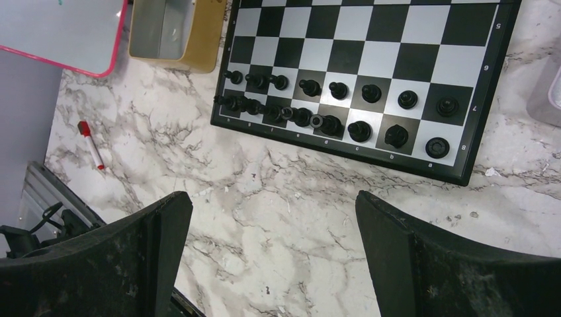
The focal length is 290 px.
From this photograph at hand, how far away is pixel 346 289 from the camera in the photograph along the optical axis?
0.293 metres

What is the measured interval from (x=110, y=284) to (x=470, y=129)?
9.98 inches

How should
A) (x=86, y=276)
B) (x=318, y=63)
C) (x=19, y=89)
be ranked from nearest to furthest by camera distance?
(x=86, y=276)
(x=318, y=63)
(x=19, y=89)

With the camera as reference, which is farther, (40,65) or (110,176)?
(40,65)

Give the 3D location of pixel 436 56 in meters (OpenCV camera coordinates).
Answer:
(0.129, -0.087, 0.237)

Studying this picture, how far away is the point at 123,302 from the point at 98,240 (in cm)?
2.1

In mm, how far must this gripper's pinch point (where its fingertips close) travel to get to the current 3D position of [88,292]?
90

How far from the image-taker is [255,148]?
13.69 inches

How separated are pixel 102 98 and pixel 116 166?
0.129 metres

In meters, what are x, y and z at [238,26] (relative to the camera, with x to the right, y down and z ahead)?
(-0.051, -0.159, 0.338)

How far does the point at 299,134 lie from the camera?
30.0 centimetres

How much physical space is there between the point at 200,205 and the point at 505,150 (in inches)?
13.39

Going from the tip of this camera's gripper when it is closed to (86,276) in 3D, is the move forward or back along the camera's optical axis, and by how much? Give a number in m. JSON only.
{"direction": "back", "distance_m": 0.078}

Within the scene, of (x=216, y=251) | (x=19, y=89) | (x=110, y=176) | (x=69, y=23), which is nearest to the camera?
(x=216, y=251)

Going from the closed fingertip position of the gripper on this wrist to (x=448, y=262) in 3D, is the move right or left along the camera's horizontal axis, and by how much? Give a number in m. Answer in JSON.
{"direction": "right", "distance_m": 0.044}

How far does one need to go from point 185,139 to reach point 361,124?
10.01 inches

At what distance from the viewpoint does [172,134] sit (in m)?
0.419

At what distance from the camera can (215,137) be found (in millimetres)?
378

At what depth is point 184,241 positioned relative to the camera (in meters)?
0.140

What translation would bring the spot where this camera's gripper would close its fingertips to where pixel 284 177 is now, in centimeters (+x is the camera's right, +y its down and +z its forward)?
(0.8, 0.1, 17.9)

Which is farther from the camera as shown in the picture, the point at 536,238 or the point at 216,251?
the point at 216,251

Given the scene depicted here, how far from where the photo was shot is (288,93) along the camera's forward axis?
12.02 inches

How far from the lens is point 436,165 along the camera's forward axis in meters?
0.238

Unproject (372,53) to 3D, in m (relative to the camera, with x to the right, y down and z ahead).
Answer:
(0.083, -0.098, 0.262)

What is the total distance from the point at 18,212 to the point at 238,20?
28.52 inches

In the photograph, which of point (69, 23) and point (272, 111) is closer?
point (272, 111)

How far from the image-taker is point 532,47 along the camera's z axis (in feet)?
0.722
